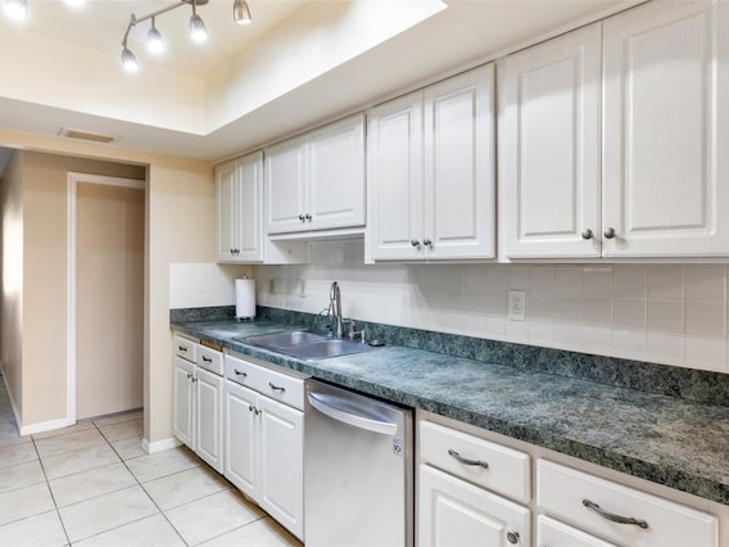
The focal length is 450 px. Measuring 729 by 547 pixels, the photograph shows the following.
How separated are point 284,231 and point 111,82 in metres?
1.22

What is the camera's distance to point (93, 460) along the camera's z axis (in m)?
3.08

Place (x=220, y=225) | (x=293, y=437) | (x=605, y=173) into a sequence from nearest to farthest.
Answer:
(x=605, y=173)
(x=293, y=437)
(x=220, y=225)

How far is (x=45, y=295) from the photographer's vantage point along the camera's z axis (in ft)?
11.9

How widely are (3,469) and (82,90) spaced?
2473mm

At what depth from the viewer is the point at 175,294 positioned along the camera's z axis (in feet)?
10.8

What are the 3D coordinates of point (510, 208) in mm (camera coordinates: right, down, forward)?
(520, -232, 1615)

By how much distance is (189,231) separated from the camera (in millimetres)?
3361

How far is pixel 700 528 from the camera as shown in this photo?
960 millimetres

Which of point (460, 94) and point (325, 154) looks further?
point (325, 154)

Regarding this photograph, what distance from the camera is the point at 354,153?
87.7 inches

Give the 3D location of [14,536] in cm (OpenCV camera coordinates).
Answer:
(-173, 130, 223)

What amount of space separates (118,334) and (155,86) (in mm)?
2337

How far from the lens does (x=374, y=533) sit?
5.41ft

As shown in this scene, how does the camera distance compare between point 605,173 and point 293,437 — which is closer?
point 605,173

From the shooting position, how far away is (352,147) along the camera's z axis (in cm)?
224

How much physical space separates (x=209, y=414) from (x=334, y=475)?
4.07 feet

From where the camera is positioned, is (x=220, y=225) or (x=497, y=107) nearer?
(x=497, y=107)

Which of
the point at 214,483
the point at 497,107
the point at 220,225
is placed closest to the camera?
the point at 497,107

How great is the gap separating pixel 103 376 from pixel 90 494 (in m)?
1.52

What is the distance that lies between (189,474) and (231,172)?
2050mm

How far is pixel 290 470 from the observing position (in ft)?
6.84

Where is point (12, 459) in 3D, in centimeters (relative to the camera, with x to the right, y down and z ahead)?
(-242, 127, 310)
